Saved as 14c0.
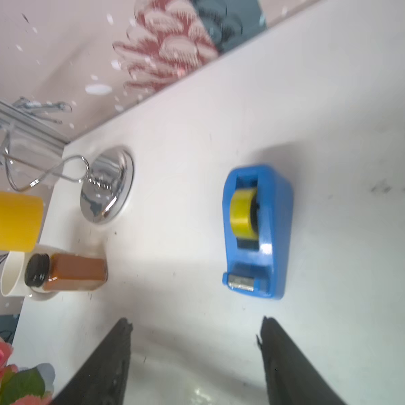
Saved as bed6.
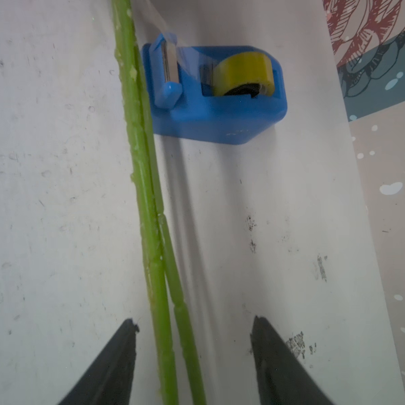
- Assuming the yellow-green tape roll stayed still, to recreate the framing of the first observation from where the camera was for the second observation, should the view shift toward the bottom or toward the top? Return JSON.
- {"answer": "toward the top"}
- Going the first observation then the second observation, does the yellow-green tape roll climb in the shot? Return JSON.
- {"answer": "yes"}
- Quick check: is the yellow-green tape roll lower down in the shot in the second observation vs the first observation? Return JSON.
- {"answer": "no"}
